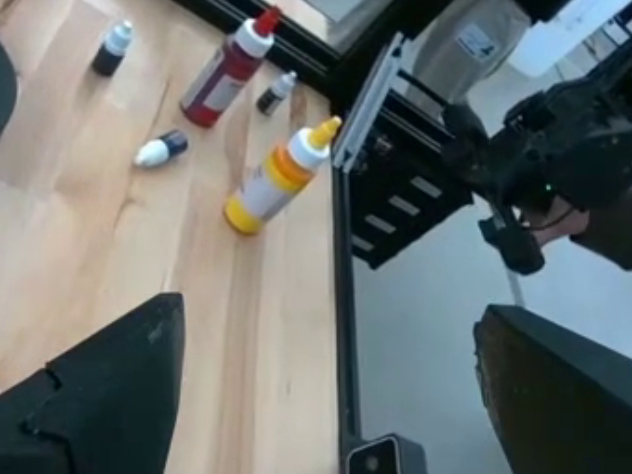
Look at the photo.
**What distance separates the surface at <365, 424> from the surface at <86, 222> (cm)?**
24.1 cm.

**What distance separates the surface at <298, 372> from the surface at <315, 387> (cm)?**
1.6 cm.

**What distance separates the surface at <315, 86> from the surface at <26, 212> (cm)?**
38.3 cm.

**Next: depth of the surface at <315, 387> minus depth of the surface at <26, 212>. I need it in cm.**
7.5 cm.

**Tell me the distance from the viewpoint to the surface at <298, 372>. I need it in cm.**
42.4 cm.

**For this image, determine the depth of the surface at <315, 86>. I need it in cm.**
65.9 cm.

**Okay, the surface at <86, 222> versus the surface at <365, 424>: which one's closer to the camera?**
The surface at <86, 222>.

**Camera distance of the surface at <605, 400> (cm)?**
7.5 cm.

